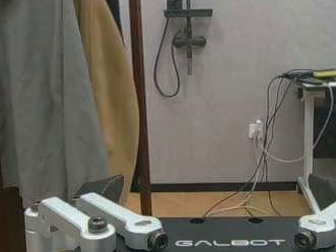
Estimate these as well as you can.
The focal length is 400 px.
Between point column 159, row 125 and the tan coat near column 108, row 66, the one more in the foreground is the tan coat near column 108, row 66.
Between point column 61, row 144 and point column 222, row 180, the one that lies farther from the camera is point column 222, row 180.
Along the camera's viewing axis, the grey jacket near column 34, row 66 is 3.1 ft out.
The estimated distance from the tan coat near column 108, row 66 to the grey jacket near column 34, row 66 is 0.6 ft.
The camera is separated from point column 200, row 186 by 8.4 ft.
The distance of point column 222, row 180 from point column 189, row 96 is about 1.9 ft.
The depth at point column 97, row 46 is 3.2 ft.
